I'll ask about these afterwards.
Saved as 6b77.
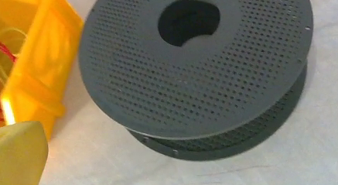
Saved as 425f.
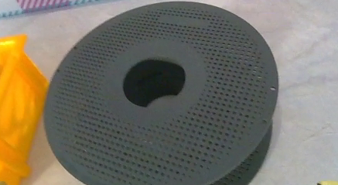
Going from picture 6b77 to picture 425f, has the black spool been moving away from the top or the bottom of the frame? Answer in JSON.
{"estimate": "the top"}
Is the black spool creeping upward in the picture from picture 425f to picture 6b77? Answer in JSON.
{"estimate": "yes"}
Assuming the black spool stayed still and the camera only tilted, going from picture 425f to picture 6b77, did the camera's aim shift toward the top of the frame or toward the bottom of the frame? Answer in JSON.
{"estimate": "toward the bottom of the frame"}
